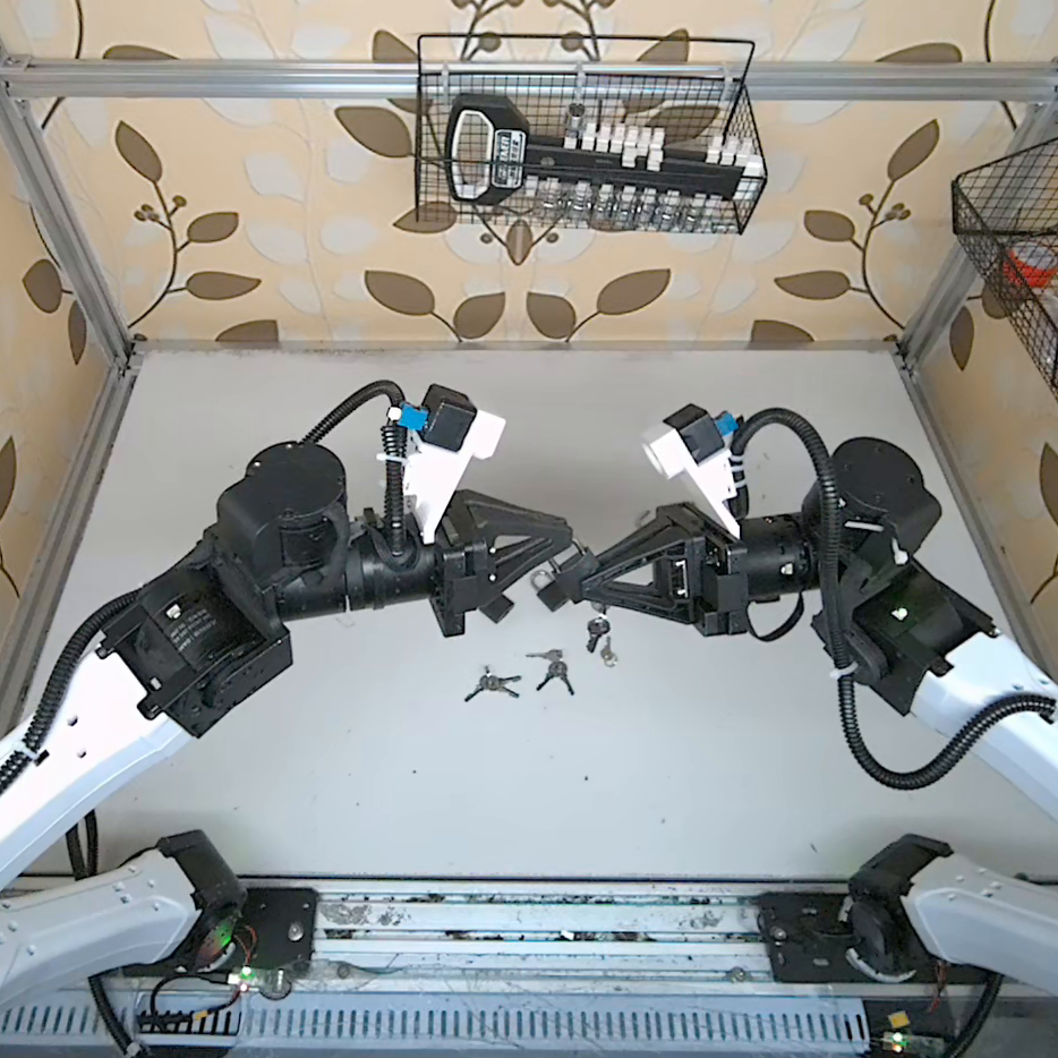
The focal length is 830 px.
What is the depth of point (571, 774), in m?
0.85
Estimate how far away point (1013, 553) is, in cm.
105.9
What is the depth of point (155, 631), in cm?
46.8
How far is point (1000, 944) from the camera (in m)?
0.56
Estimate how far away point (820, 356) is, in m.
1.23
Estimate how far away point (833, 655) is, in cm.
55.7
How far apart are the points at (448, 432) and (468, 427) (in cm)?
1.3
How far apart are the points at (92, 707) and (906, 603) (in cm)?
50.2
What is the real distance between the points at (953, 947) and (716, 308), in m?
0.82
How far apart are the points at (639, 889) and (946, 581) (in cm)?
52.1
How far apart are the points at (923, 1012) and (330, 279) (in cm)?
103.8
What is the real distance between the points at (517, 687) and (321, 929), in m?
0.30
